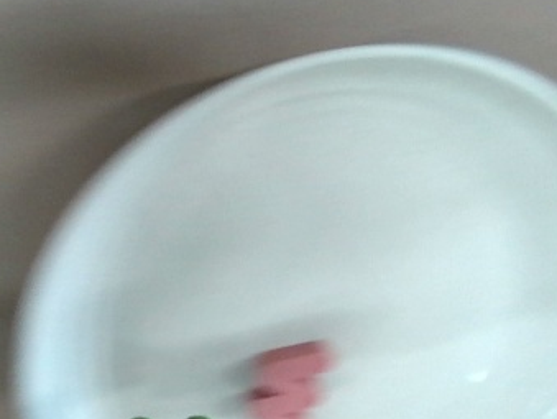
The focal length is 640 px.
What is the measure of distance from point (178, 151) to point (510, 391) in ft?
0.495

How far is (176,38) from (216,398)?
4.60 inches

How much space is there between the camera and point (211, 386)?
21.0cm

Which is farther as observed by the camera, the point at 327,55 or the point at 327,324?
the point at 327,324

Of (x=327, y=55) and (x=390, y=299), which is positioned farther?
(x=390, y=299)

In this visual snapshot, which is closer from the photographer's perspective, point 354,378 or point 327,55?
point 327,55

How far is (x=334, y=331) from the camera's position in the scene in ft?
0.704

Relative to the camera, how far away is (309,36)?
0.608 feet

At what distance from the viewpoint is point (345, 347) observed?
21.8 centimetres

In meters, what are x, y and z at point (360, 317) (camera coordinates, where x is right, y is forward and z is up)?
(0.027, 0.215, -0.037)

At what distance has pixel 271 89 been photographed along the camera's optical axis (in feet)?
0.576

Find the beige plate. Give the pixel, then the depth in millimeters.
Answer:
(424, 176), 205 millimeters

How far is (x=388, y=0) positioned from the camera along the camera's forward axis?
0.188 m

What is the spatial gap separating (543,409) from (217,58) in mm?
168

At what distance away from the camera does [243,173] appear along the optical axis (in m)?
0.190

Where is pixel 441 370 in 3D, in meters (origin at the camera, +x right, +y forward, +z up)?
(0.057, 0.229, -0.057)

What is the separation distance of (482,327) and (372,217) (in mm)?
61

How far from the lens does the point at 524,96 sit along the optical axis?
18.6cm
